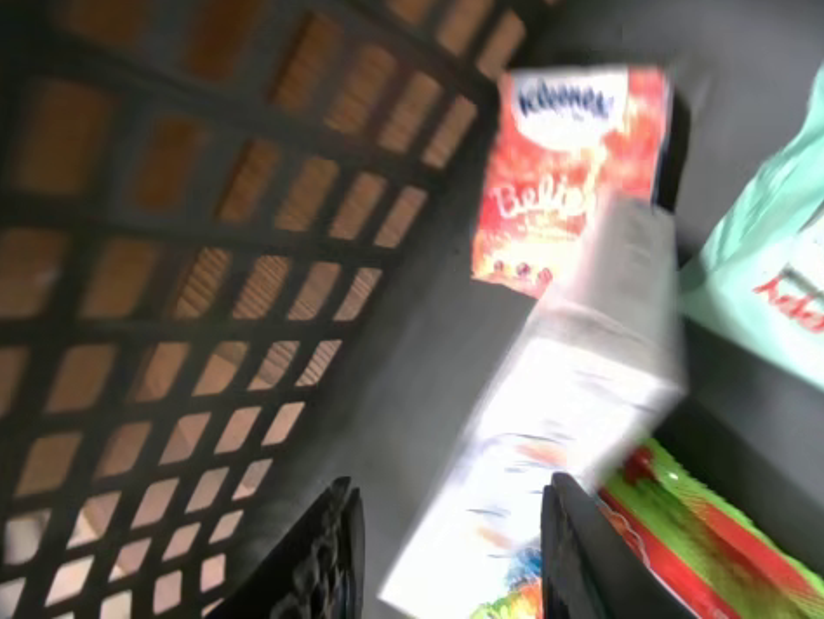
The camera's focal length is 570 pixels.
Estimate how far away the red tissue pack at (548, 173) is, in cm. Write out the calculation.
Real size ~ 5.5 cm
Opposite edges: (487, 164), (652, 191)
Apparent size = sqrt((652 - 487)**2 + (191 - 164)**2) = 167 px
Distance = focal length * real size / apparent size = 570 * 5.5 / 167 = 18.8 cm
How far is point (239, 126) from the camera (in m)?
0.150
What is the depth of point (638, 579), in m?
0.065
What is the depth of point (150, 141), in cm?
13.7
